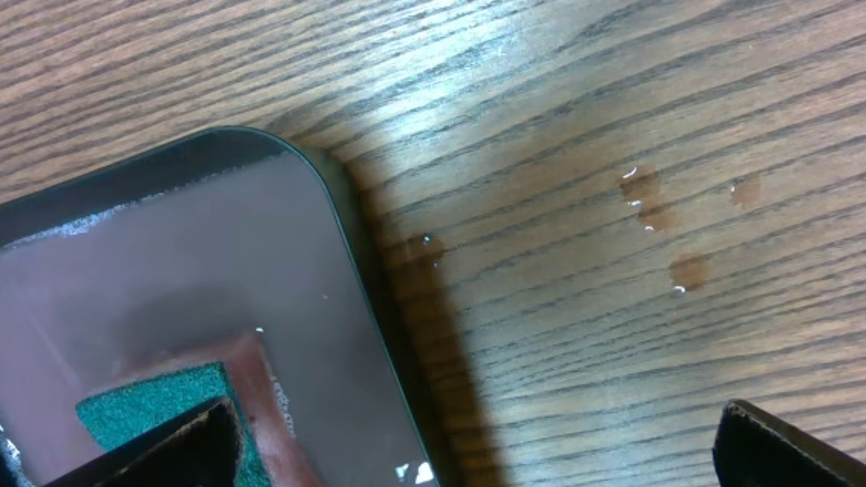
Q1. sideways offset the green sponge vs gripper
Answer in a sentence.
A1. Seen from the wrist camera, the green sponge is offset from the fingertips by 12.2 centimeters left.

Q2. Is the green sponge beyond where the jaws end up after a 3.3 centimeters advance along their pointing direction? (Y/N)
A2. Y

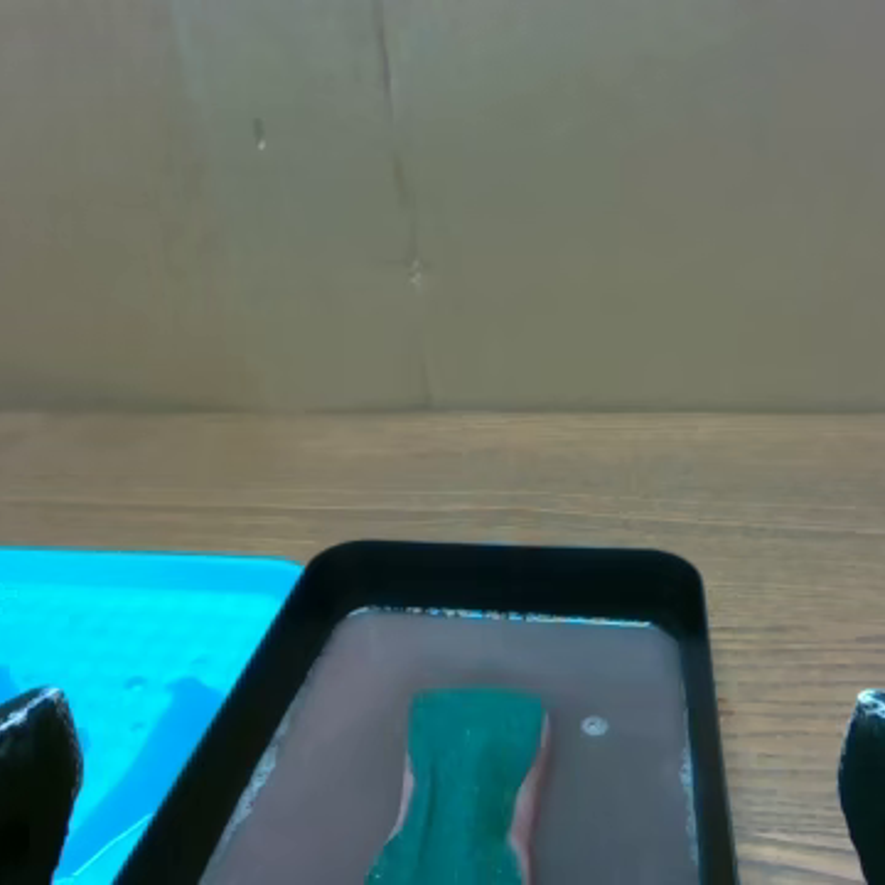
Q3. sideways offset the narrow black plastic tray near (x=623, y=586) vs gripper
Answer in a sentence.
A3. Seen from the wrist camera, the narrow black plastic tray is offset from the fingertips by 7.8 centimeters right.

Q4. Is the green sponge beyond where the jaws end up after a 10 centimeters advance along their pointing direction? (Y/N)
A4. Y

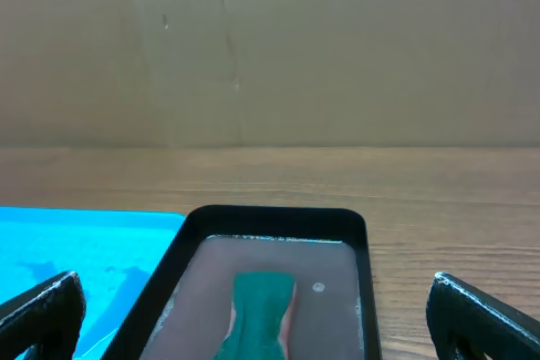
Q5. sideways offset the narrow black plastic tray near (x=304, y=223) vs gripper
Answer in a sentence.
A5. Seen from the wrist camera, the narrow black plastic tray is offset from the fingertips by 5.3 centimeters right.

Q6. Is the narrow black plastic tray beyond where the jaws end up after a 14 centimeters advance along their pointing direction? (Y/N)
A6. Y

